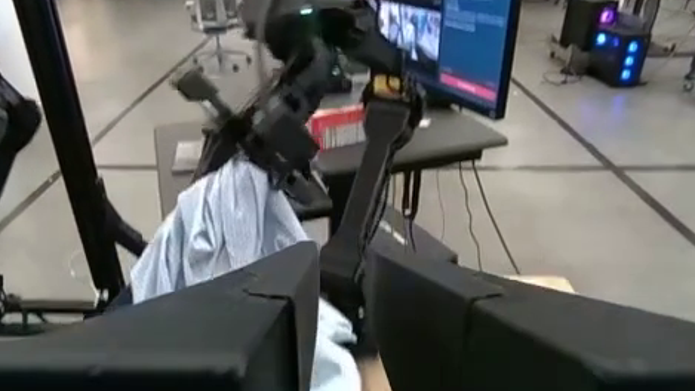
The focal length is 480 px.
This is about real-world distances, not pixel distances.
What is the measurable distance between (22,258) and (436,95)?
90.26 inches

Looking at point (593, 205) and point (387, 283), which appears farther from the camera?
point (593, 205)

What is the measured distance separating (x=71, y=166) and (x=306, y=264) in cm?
62.9

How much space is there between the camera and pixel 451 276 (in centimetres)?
7.6

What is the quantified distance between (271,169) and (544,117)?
162.83 inches

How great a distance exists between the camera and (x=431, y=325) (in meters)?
0.08

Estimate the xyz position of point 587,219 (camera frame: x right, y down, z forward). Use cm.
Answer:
(132.2, 13.3, 282.9)

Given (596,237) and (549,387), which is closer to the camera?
(549,387)

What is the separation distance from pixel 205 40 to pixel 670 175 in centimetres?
469.4

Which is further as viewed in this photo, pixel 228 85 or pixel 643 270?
pixel 228 85

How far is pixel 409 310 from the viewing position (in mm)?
83

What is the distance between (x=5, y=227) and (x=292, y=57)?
2821 millimetres

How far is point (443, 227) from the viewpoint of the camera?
8.812 ft

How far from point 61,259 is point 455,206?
7.089 feet

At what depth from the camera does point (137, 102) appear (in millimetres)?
4072

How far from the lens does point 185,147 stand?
1.25 m

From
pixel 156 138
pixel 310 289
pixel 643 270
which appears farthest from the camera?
pixel 643 270

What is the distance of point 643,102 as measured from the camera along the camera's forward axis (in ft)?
14.70

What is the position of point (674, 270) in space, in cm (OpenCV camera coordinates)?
(153.4, 35.0, 244.7)

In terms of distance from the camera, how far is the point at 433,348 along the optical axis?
76 mm

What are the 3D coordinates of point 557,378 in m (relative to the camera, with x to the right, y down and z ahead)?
(0.020, 0.018, 0.049)

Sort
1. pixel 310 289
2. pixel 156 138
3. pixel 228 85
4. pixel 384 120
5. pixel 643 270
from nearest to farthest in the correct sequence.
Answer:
pixel 310 289 < pixel 384 120 < pixel 156 138 < pixel 643 270 < pixel 228 85

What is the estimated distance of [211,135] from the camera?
44.1 cm
